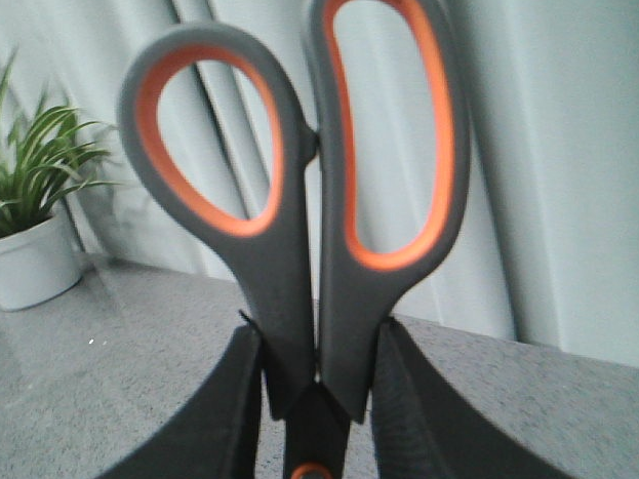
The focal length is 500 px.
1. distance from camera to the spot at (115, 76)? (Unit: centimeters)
70.0
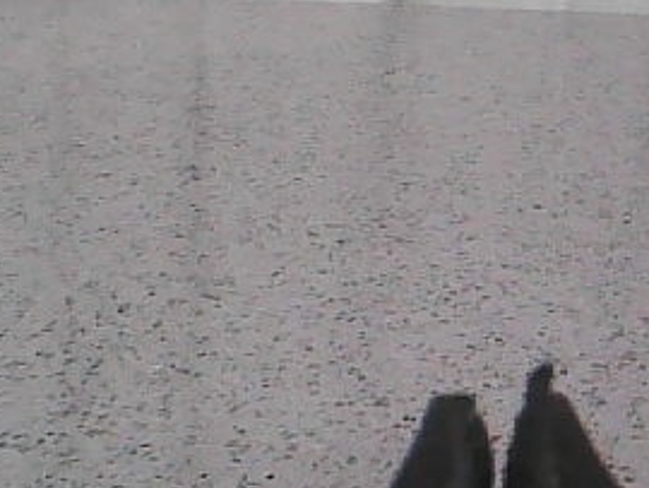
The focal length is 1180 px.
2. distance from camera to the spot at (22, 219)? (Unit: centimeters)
40.1
